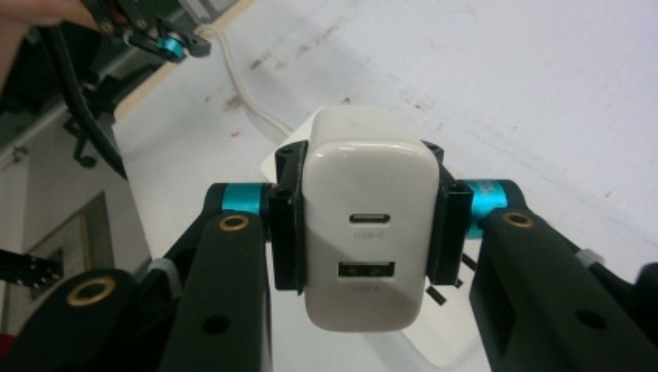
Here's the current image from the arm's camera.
[request] Estimate the real-world distance between the white USB charger at (370, 225) and the strip at (444, 334). Reply in plain English.
[reply] I get 0.130 m.
[request] Tell me if the white USB charger at (370, 225) is beyond 0.06 m from the camera.
[reply] Yep.
[request] What's the distance to the strip at (444, 334) from the camera position? Reply in plain English.
[reply] Somewhere near 0.183 m.
[request] I want to know how far the spot at (238, 228) is from the spot at (460, 24). Reply in plain English.
[reply] Estimated: 0.341 m.
[request] please estimate depth for the spot at (326, 196)
Reply in plain English.
[reply] Roughly 0.085 m.
[request] What distance is the spot at (238, 228) from the camera at? Reply in plain English.
[reply] The depth is 0.075 m.
